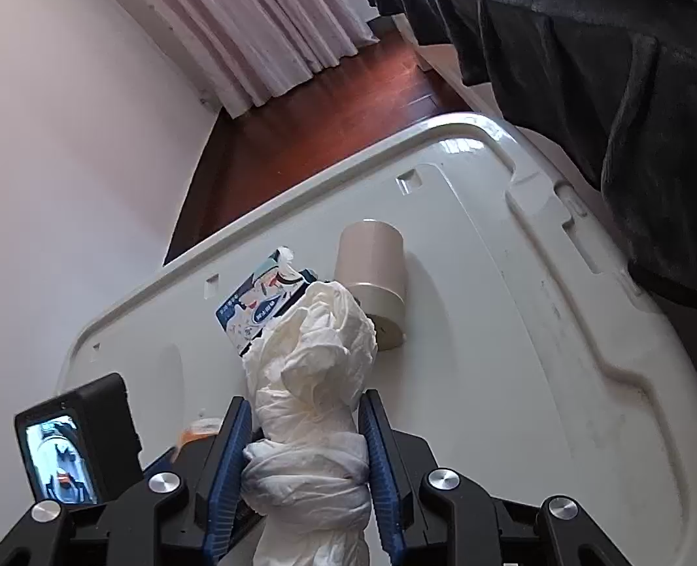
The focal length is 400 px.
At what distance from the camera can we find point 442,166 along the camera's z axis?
13.32 inches

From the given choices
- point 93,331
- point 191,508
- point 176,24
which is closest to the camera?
point 191,508

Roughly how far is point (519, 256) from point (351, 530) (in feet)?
0.698

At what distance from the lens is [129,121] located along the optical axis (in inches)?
46.75

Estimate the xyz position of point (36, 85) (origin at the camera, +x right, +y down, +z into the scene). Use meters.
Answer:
(-0.889, -0.609, 0.810)

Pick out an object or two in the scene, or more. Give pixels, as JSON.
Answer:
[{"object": "orange cup", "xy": [198, 434]}]

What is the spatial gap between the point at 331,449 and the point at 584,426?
149 mm

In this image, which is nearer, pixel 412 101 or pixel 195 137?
pixel 412 101

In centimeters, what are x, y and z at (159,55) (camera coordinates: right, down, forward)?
(-85.0, -109.5, 152.7)

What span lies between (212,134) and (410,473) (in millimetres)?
1899

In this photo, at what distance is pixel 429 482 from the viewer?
0.234 ft

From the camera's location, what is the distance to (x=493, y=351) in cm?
22.1

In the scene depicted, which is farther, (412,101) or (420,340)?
(412,101)

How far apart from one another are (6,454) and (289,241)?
672 millimetres

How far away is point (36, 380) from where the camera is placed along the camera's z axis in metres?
0.615

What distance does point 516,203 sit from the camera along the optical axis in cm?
26.7

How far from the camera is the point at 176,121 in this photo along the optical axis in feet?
4.862

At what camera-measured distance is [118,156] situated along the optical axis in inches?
42.95
